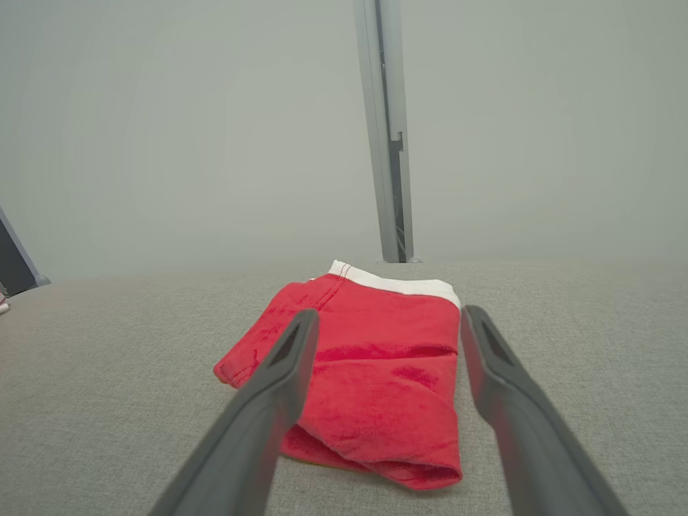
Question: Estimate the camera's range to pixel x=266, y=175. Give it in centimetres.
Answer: 76

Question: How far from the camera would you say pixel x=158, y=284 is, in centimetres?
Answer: 51

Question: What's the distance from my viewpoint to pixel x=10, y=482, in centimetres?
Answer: 23

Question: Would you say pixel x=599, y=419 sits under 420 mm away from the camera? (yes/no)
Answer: yes

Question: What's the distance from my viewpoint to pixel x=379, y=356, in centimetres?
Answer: 22

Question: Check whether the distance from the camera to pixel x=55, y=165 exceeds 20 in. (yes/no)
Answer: yes

